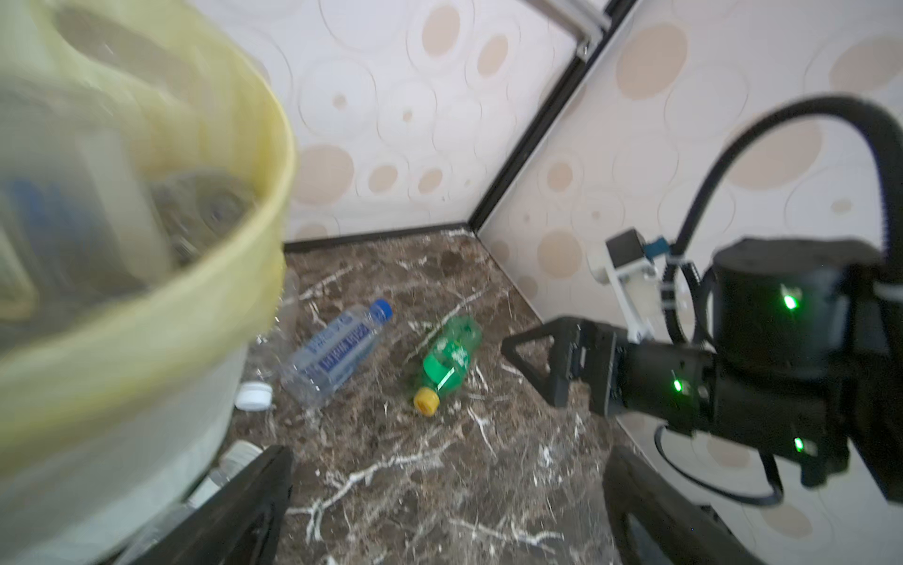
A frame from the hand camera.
1. If the white cap at pixel (255, 393) slid straight toward the gripper, which way would it move across this image, right or left? Answer in JSON.
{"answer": "right"}
2. Reading across the image the way English is read, which one comes earlier, the green bottle at pixel (447, 363) or the white cap at pixel (255, 393)? Answer in JSON.
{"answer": "the white cap"}
